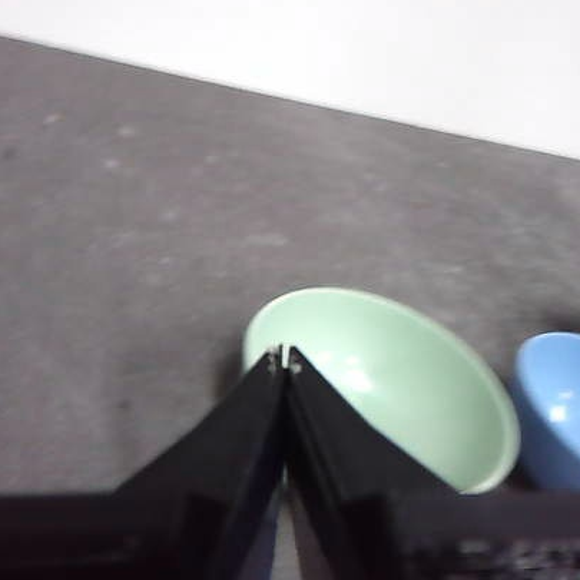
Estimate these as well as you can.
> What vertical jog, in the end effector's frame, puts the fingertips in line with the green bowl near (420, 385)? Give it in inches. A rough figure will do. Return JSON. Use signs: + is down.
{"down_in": 5}
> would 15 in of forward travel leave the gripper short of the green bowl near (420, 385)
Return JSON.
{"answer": false}
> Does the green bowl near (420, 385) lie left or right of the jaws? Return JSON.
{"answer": "right"}
